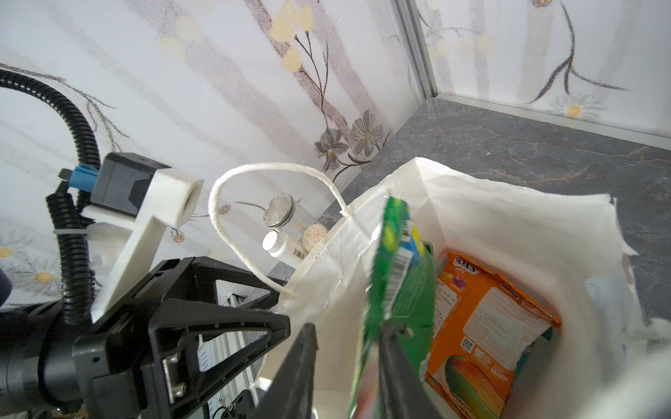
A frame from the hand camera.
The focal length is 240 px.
Q: If the robot picked up the small jar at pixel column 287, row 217, would it need to carry it left or right to reach the bag at pixel column 529, row 223?
[1] right
[2] left
A: 1
Q: select one, left or right: which side of the small jar is the orange snack packet on in the picture?
[1] left
[2] right
A: 2
Q: To land on the orange snack packet, should the small jar move up or down on screen?
[1] up
[2] down
A: 2
Q: quick depth q: does the small jar need to go farther from the cam or closer to the cam to get to the orange snack packet?
[1] closer
[2] farther
A: 1
Q: Suppose the fingers open to 26 mm. Is the small jar too wide to slip between them?
[1] No
[2] Yes
A: 2
Q: If the bag at pixel column 529, row 223 is the reference, is the orange snack packet closer to the camera or farther away?
[1] farther
[2] closer
A: 1
